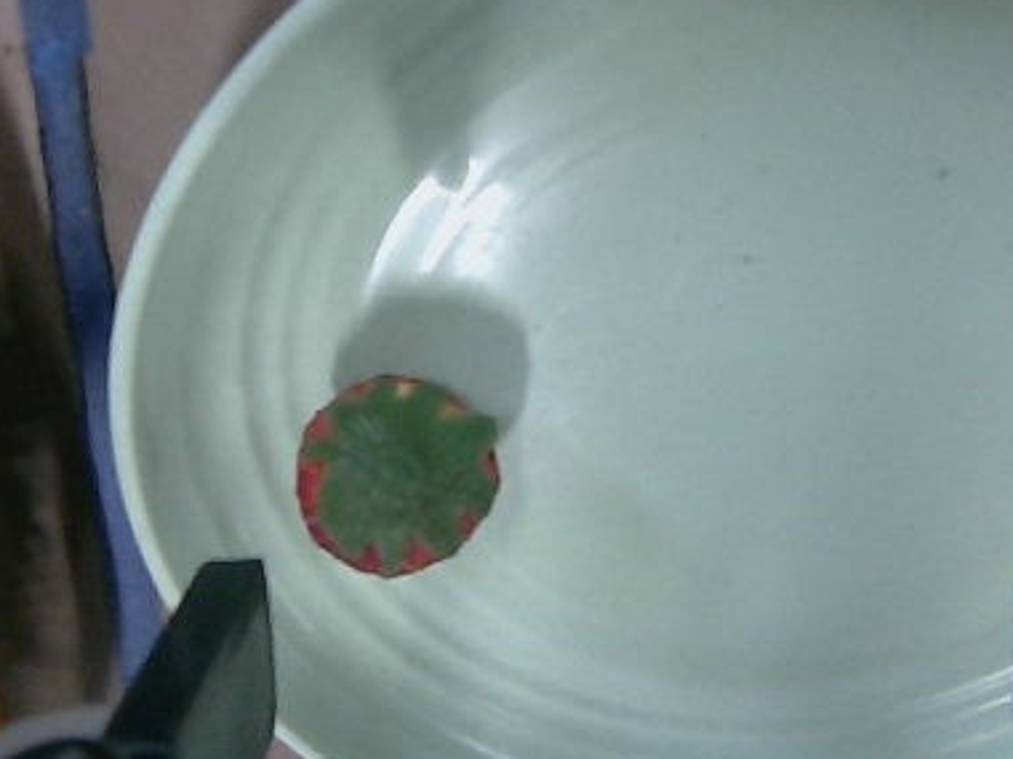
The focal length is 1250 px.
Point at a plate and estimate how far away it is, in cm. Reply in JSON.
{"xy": [865, 163], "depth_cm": 17.1}
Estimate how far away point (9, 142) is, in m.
0.18
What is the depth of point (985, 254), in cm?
17.8
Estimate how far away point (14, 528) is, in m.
0.23
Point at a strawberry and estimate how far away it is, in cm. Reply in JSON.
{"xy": [398, 456], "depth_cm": 18.7}
